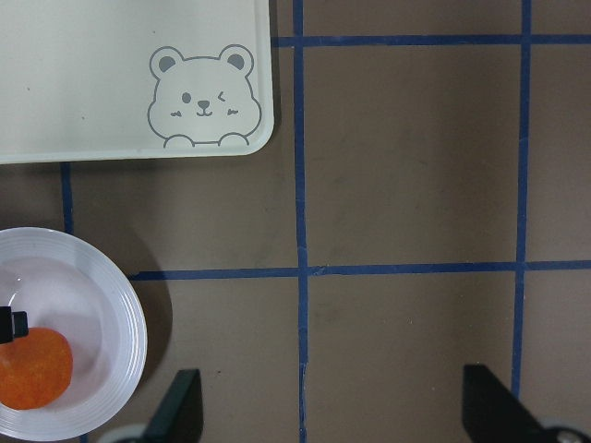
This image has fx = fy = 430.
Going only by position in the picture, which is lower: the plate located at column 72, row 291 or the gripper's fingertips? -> the gripper's fingertips
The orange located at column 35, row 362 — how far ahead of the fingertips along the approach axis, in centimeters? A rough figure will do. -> approximately 24 centimeters
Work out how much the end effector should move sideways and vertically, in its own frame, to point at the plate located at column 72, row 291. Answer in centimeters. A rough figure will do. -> left: 25 centimeters and down: 5 centimeters
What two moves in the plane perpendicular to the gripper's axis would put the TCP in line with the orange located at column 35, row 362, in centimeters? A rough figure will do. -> left: 26 centimeters and down: 10 centimeters
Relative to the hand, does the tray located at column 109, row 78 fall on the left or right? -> left
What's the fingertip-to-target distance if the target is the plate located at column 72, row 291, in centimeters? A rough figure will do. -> approximately 38 centimeters
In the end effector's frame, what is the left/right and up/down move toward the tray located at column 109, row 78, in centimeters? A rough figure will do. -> left: 20 centimeters and up: 17 centimeters
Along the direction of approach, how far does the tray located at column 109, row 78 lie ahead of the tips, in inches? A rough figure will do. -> approximately 12 inches
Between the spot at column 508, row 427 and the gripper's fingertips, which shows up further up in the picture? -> the gripper's fingertips
